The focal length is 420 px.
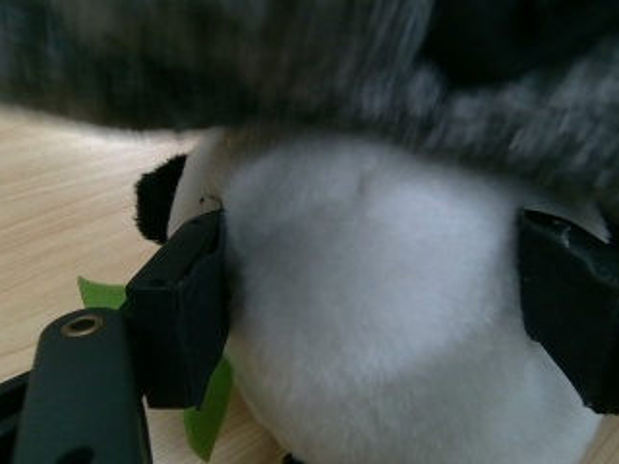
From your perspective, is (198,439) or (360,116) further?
(198,439)

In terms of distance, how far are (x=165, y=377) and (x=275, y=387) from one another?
0.074 ft

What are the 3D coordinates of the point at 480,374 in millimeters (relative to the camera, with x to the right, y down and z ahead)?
(33, 28, 79)

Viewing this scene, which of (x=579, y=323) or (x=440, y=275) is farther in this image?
(x=440, y=275)

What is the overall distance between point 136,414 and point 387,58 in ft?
0.224

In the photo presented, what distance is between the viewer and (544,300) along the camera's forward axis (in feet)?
0.250

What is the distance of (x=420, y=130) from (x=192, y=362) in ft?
0.208

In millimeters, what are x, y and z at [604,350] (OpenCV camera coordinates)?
(46, 19, 63)

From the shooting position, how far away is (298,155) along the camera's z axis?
0.298ft

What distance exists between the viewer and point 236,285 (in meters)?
0.088

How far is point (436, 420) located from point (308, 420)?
0.026 m

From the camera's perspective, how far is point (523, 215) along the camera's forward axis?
0.082 metres

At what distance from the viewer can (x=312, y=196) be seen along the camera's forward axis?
3.43 inches

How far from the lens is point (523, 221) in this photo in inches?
3.18

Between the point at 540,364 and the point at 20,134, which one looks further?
the point at 20,134

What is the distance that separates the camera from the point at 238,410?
152 mm

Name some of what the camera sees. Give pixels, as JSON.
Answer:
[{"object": "green leaf", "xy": [207, 410]}]

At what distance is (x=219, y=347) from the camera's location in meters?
0.086
